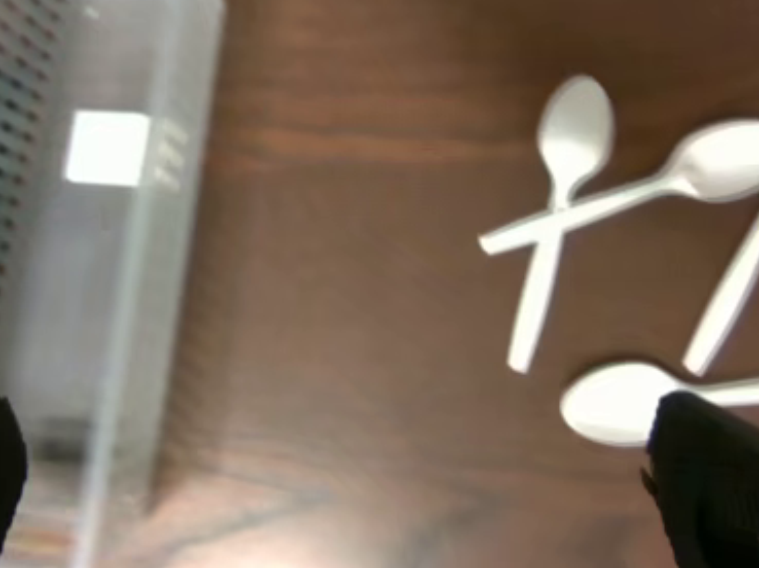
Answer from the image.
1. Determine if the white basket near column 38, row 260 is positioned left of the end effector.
Yes.
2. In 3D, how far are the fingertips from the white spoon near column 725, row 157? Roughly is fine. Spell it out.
Thirty-four centimetres.
